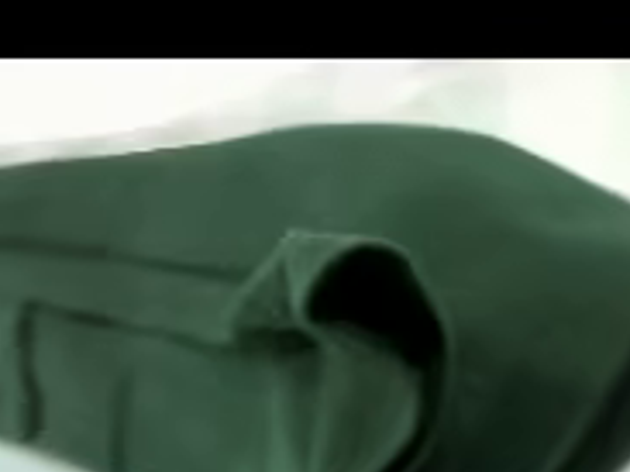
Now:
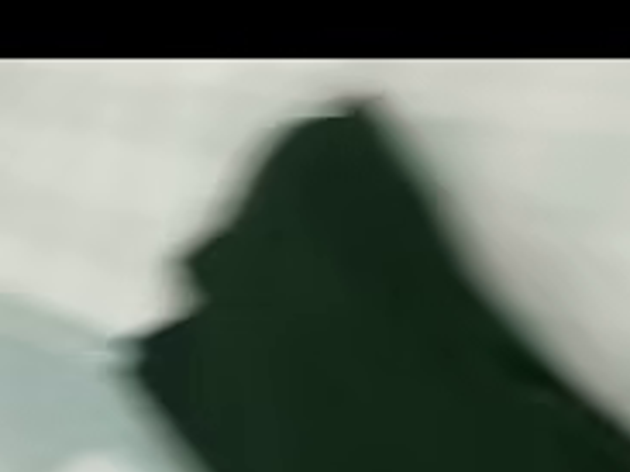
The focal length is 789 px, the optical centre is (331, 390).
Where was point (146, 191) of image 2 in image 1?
out of view
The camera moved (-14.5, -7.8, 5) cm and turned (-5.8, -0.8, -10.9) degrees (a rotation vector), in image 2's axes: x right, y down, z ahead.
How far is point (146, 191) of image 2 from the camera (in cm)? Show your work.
Match in image 1: out of view, so can't triangulate
Estimated depth ~ 51.0 cm
